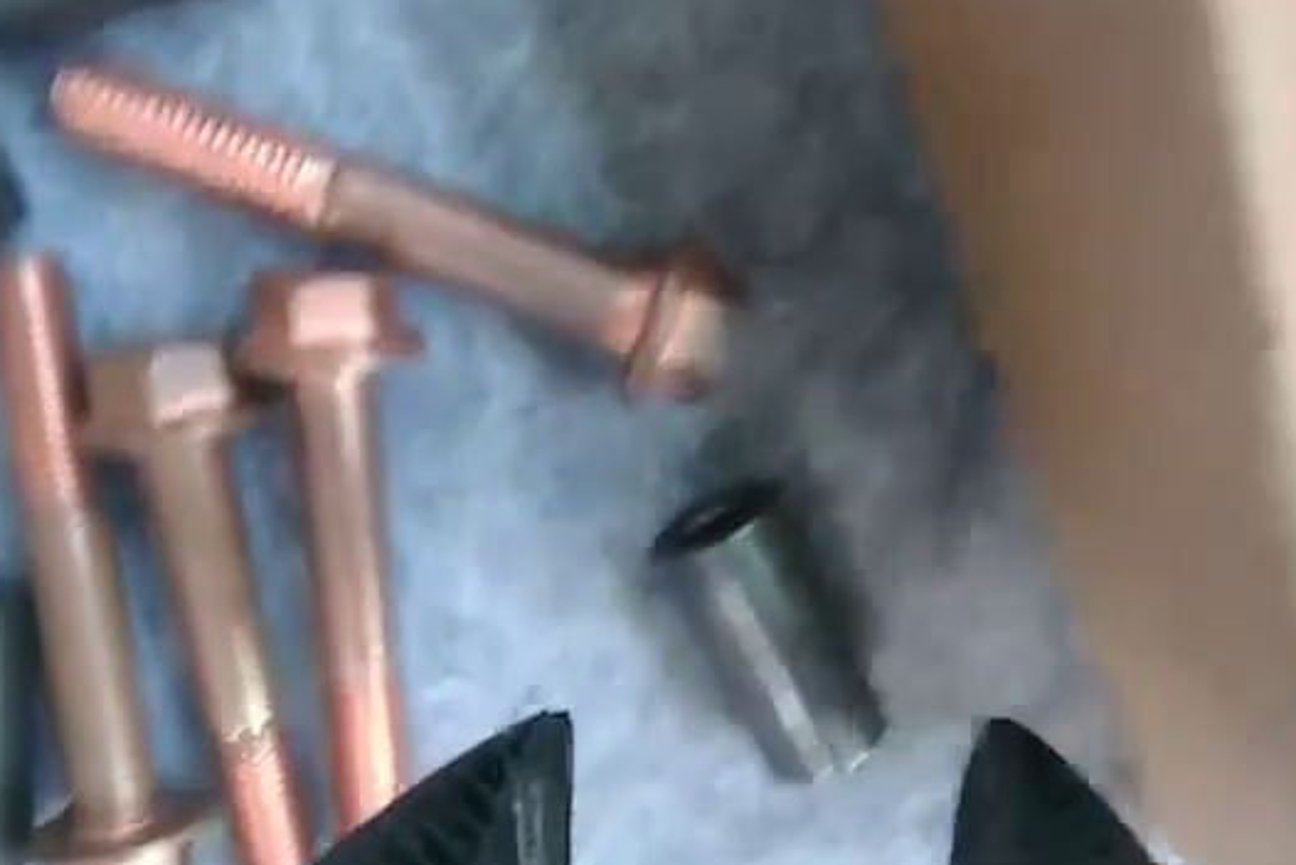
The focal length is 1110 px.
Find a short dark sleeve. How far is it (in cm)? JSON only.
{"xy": [769, 624], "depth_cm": 14.2}
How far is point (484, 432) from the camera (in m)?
0.14
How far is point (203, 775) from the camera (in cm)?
14.3
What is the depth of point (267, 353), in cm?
12.2
